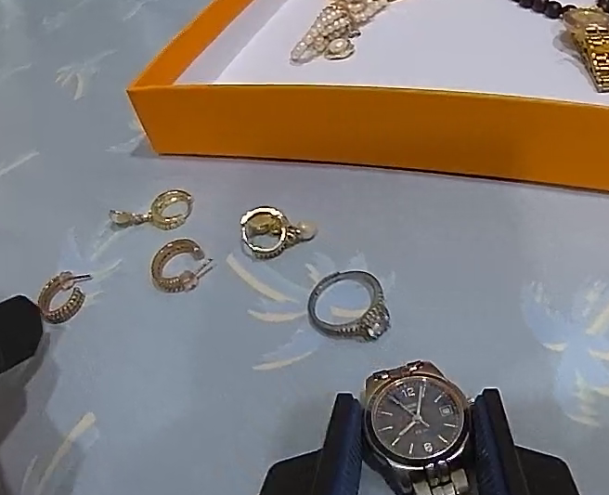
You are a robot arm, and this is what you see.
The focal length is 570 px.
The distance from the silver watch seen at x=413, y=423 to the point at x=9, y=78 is 13.8 inches.
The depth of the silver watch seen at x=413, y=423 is 4.6 inches.
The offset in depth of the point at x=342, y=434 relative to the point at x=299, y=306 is -2.1 inches.
